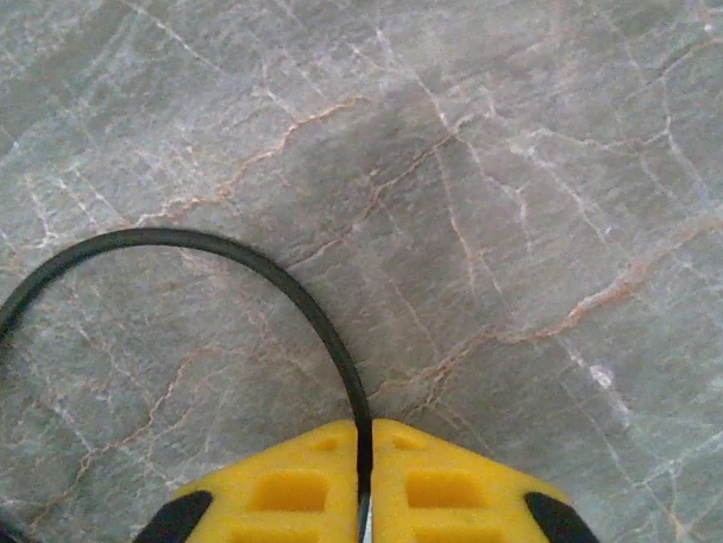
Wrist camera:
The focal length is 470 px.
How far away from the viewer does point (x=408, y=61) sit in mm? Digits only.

80

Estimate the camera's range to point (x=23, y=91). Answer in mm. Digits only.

83

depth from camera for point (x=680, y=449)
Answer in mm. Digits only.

91

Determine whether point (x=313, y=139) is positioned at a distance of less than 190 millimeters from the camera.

yes

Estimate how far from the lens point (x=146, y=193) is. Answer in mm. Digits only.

86

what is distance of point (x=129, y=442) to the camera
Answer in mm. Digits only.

96

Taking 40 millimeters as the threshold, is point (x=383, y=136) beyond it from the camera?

yes

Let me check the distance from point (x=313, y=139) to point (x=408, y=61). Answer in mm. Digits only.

21

